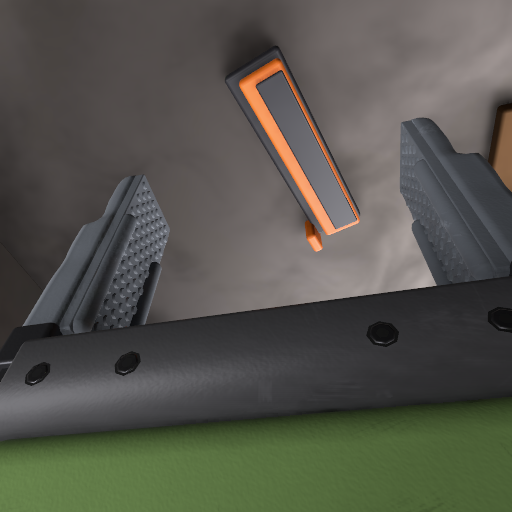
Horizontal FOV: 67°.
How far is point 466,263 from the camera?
0.085 m

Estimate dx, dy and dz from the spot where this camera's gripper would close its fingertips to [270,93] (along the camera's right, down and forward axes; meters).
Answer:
(0.000, -0.046, 0.029)

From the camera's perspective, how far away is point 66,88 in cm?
19.7

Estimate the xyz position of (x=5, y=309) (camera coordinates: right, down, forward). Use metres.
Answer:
(-0.167, 0.036, 0.259)

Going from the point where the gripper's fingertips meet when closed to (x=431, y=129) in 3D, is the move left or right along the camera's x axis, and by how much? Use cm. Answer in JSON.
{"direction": "right", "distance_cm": 4.9}

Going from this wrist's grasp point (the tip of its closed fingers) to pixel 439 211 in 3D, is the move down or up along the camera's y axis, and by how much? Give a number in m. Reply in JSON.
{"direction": "down", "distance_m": 0.018}

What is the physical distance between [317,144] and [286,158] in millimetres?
18

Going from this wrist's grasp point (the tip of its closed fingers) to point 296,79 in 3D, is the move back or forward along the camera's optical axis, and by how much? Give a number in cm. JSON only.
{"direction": "forward", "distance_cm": 4.1}

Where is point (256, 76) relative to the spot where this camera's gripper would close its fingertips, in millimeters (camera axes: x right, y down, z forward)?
(-6, -53, 27)

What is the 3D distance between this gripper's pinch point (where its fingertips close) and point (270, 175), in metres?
0.079

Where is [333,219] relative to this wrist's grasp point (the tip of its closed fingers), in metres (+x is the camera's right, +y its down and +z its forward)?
(0.039, 0.008, 0.076)

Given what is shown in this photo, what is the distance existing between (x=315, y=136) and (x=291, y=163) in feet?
0.063

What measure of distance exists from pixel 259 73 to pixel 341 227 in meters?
0.100

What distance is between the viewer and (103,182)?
23.3 cm

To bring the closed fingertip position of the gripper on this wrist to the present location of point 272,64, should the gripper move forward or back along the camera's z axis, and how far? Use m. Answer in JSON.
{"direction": "forward", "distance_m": 0.023}

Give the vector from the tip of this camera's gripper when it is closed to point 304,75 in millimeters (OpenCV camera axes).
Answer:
(17, -60, 40)

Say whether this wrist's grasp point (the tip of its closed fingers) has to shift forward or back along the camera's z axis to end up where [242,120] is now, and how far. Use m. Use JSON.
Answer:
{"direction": "forward", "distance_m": 0.055}

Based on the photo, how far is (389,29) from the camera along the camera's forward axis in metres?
0.177

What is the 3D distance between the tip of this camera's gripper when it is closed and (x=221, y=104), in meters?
0.074

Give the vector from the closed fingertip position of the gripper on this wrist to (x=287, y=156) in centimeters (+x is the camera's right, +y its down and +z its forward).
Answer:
(1.0, -2.3, 5.2)
